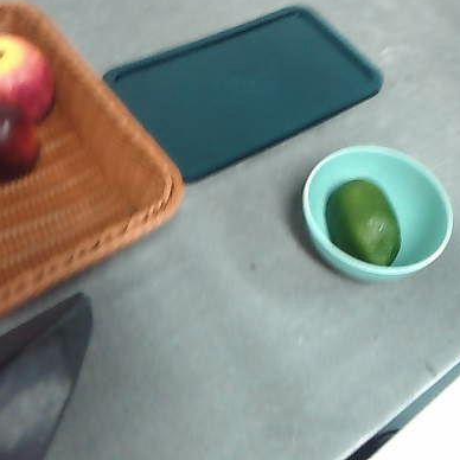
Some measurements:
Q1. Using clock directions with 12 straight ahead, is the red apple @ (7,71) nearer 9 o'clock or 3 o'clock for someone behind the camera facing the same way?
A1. 9 o'clock

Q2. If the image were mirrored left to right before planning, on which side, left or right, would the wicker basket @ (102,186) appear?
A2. right

